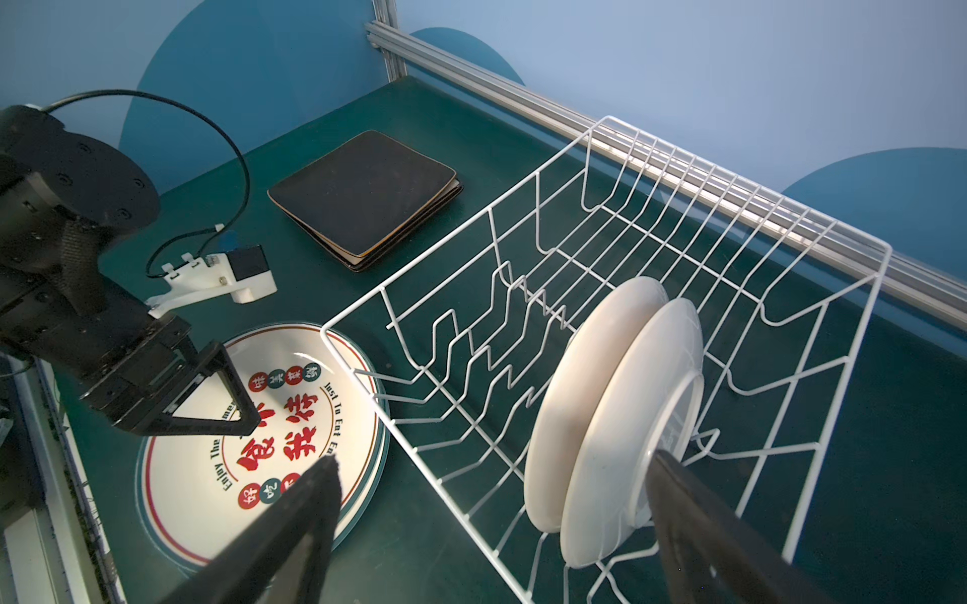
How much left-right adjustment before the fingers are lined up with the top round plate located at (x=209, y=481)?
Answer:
Close to 257 mm to the left.
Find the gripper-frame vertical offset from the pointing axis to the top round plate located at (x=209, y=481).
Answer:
I'd say 216 mm down.
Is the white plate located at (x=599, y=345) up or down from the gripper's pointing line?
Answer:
Go down.
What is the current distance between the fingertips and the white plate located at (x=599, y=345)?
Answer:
Distance is 134 mm.
